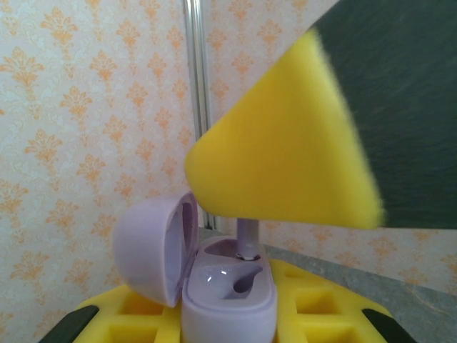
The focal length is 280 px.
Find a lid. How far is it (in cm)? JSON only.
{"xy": [153, 246], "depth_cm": 5.3}
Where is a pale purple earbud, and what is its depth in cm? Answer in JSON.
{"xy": [248, 242], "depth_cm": 7.9}
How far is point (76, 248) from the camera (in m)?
0.529
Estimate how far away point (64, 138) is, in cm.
48.5
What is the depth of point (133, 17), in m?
0.572
